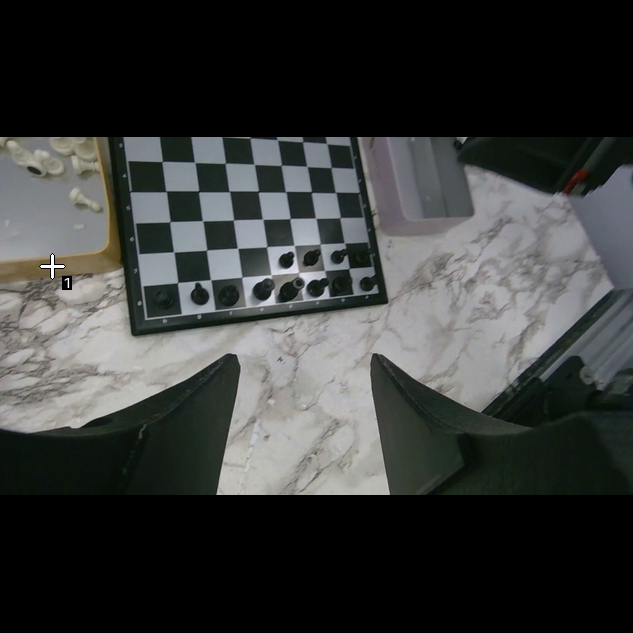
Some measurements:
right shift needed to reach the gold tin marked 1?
no

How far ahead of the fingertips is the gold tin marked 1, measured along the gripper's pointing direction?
131 mm

